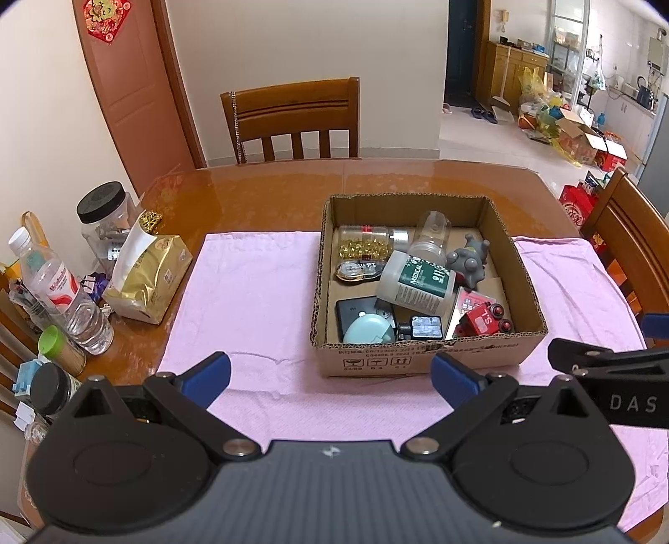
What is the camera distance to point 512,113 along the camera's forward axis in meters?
2.817

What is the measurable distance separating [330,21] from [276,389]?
2003 mm

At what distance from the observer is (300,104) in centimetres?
76.6

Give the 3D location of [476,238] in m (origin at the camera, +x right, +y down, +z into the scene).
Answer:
(0.229, -0.068, 0.449)

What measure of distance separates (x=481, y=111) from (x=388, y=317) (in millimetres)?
3516

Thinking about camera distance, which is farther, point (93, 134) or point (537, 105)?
point (537, 105)

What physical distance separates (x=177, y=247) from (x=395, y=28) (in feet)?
6.209

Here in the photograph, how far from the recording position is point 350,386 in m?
0.332

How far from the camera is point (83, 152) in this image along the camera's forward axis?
94.1cm

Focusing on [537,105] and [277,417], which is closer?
[277,417]

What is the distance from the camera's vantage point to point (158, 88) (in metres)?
1.494

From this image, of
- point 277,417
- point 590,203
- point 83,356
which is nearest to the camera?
point 277,417

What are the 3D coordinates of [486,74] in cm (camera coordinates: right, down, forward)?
(185.7, -247.5, 276.2)

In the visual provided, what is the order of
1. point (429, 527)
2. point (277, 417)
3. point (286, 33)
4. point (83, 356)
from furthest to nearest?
point (286, 33)
point (83, 356)
point (277, 417)
point (429, 527)

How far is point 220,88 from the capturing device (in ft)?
5.734

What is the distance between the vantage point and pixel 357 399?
32.1cm

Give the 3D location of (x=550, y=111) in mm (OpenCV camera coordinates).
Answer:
(2334, -1804, 2313)

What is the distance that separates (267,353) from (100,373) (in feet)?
0.867

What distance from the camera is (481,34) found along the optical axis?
2.506 metres

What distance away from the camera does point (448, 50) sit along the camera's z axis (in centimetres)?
282.2

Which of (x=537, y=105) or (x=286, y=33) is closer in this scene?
(x=286, y=33)

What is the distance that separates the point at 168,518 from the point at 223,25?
223.1 centimetres

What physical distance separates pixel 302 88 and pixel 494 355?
0.796 meters
